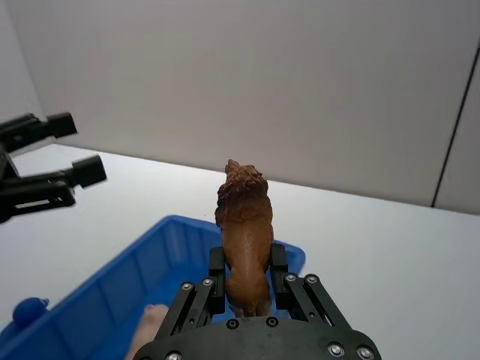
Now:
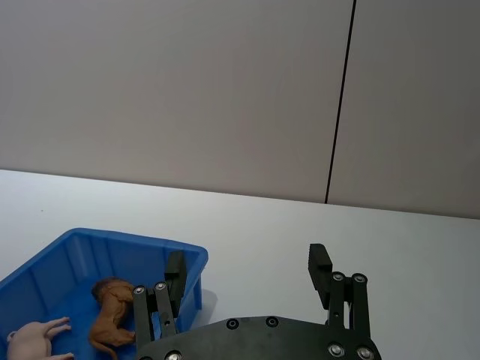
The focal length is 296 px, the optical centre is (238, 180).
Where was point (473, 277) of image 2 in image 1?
out of view
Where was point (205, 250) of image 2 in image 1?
[303, 251]
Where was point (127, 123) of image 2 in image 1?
[217, 111]
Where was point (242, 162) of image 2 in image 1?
[335, 155]
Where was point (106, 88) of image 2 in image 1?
[200, 76]
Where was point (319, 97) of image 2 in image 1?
[438, 82]
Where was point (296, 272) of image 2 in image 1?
[400, 285]
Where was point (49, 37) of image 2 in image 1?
[151, 29]
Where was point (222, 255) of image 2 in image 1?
[312, 255]
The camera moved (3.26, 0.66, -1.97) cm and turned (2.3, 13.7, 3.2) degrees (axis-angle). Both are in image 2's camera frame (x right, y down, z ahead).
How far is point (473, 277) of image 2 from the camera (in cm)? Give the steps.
Match in image 1: out of view, so can't triangulate
Estimated depth ≈ 38.3 cm
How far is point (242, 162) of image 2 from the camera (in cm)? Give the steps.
Match in image 1: (335, 155)
Lens distortion: small
With the camera's turn undone = (335, 155) rotated by (-2.3, -13.7, -3.2) degrees = (260, 165)
Shift in x = 260 - 242 = 18 px
Pixels from centre = 260 - 238 = 22 px
Depth = (focal length · move right - pixels from centre · move ahead) / shift = (296 · 3.26 - 22 · (-1.97)) / 18 = (964.96 - (-43.34)) / 18 = 1008.3 / 18 = 56.0 cm
